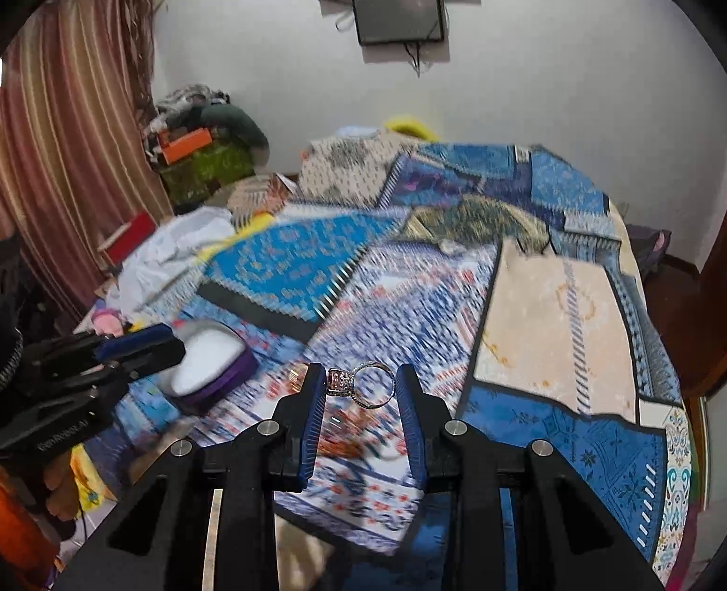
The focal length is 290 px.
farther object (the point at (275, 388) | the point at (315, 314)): point at (315, 314)
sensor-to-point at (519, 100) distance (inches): 38.5
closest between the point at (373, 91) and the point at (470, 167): point at (470, 167)
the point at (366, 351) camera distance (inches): 8.5
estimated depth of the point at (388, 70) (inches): 42.9
